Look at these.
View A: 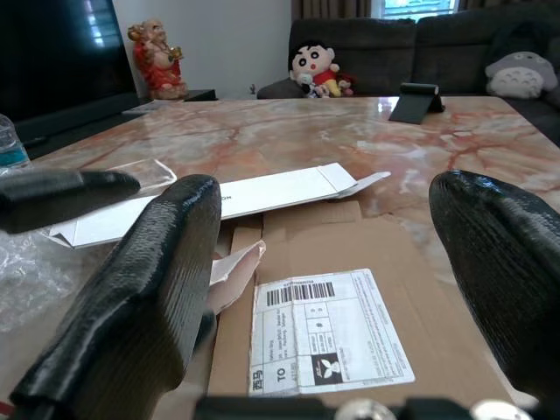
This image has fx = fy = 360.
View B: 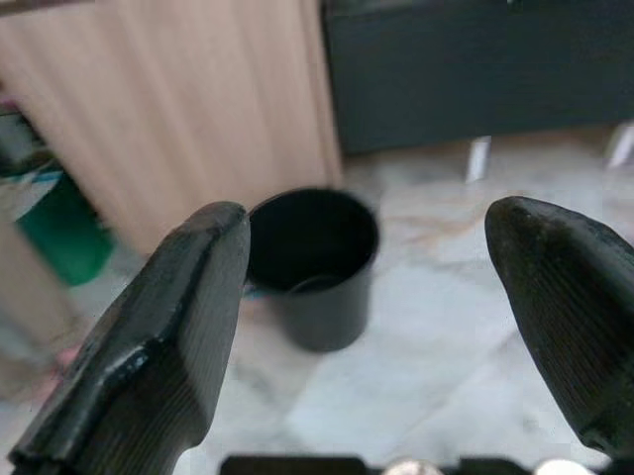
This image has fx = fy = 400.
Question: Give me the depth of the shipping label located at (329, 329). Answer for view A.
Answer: Depth: 23.0 cm.

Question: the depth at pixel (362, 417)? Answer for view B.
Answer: The camera is 80.5 cm from pixel (362, 417).

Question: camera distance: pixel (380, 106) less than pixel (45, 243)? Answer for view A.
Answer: No

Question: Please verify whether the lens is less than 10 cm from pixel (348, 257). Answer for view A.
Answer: No

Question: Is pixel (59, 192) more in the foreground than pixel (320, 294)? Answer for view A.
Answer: Yes

